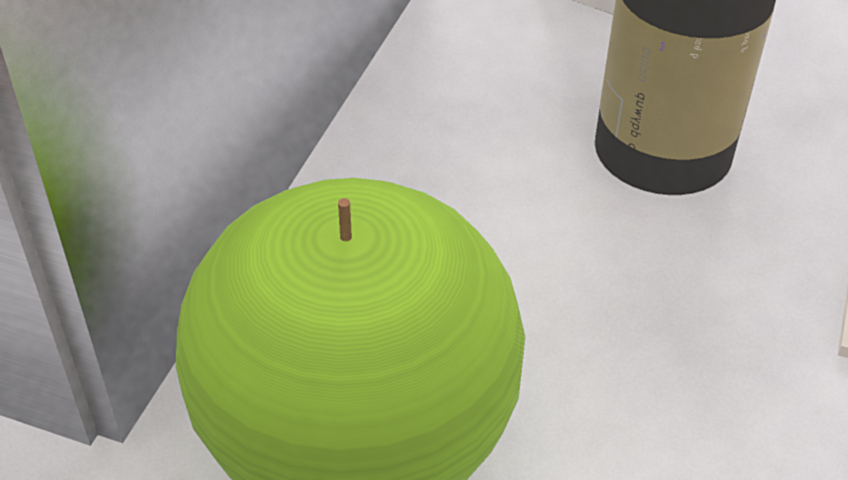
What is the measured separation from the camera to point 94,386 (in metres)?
0.281

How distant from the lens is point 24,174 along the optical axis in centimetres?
23.2

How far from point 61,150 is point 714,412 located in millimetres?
175

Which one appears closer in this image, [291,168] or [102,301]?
[102,301]

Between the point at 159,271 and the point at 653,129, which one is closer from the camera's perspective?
the point at 159,271

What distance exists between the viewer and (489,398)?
24.8 cm

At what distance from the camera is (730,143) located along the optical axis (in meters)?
0.354

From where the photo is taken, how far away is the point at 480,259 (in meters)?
0.256

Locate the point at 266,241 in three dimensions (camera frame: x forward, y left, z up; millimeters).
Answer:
(248, 33, 0)

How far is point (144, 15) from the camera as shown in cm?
25.2

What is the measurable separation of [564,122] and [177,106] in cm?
14.9

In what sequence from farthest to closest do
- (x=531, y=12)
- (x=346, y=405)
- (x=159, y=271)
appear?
(x=531, y=12), (x=159, y=271), (x=346, y=405)

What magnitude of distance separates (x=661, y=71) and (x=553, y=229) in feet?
0.184

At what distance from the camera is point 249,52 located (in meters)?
0.308

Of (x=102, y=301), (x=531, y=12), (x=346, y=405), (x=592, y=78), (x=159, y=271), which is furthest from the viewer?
(x=531, y=12)

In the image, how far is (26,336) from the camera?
0.882ft

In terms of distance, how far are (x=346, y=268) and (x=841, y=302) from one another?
0.162 metres

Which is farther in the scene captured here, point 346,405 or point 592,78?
point 592,78

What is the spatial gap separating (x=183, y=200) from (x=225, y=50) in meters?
0.039

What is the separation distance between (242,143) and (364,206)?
0.078 meters

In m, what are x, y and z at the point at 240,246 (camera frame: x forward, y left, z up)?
(0.251, 0.039, -0.001)

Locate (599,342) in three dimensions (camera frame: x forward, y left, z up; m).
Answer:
(0.321, -0.048, -0.028)

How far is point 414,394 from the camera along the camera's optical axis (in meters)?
0.236
